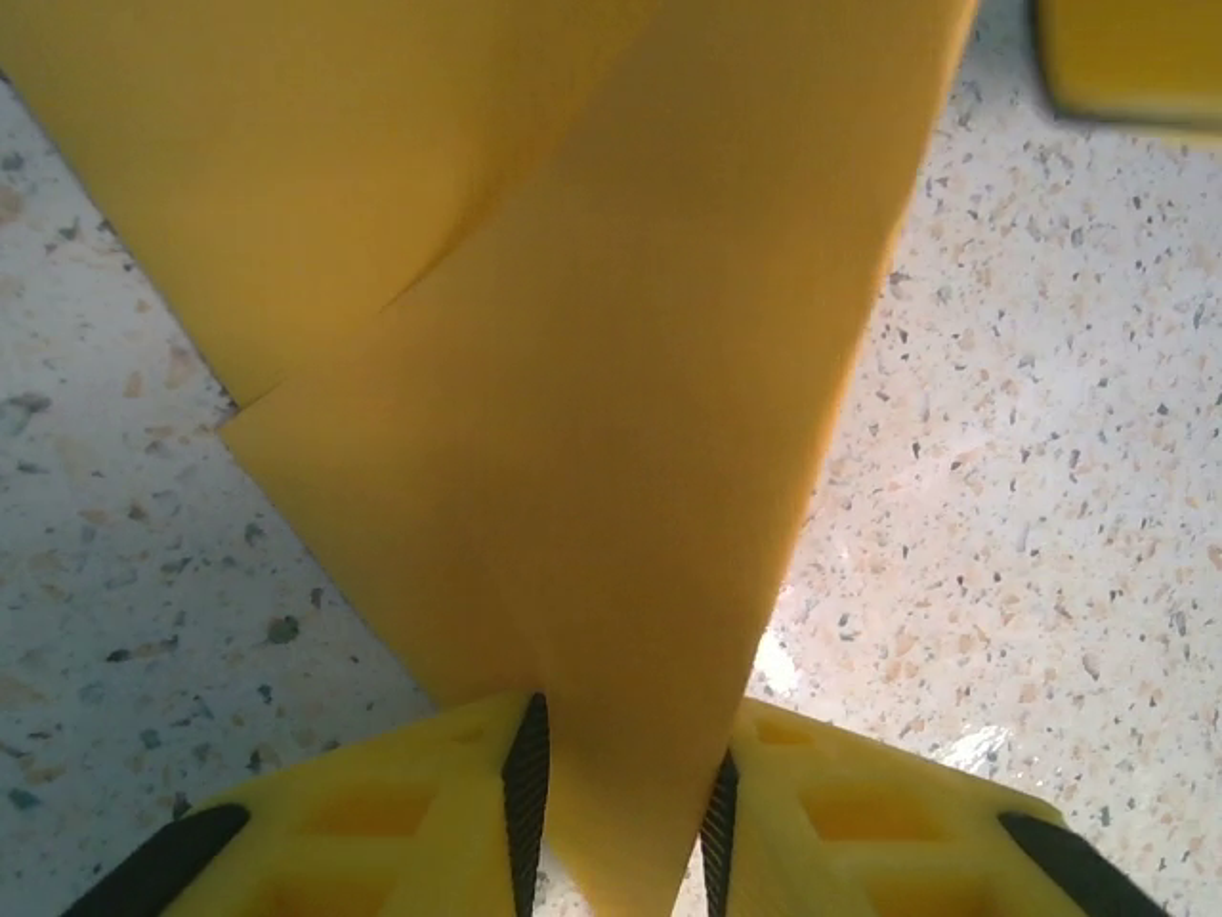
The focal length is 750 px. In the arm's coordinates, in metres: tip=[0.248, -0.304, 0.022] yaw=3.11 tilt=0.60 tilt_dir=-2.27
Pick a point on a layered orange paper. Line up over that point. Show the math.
Layered orange paper: at (545, 457)
Spot straight below the gripper: (597, 709)
Offset right in the image: about -0.006 m
Offset up in the image: about 0.035 m
Image right, in the arm's axes = (cos(yaw), sin(yaw)) = (cos(3.11), sin(3.11)) = (-1.000, 0.032)
Image up, in the arm's axes = (-sin(yaw), cos(yaw)) = (-0.032, -1.000)
Move = offset right * image right + offset up * image up = -0.006 * (-1.000, 0.032) + 0.035 * (-0.032, -1.000) = (0.005, -0.035) m
Goal = tip + move = (0.248, -0.304) + (0.005, -0.035) = (0.253, -0.339) m
Length of the move = sqrt(0.005^2 + (-0.035)^2) = 0.035 m
Lined up already (within 0.02 m)? 0.035 >= 0.02, so no
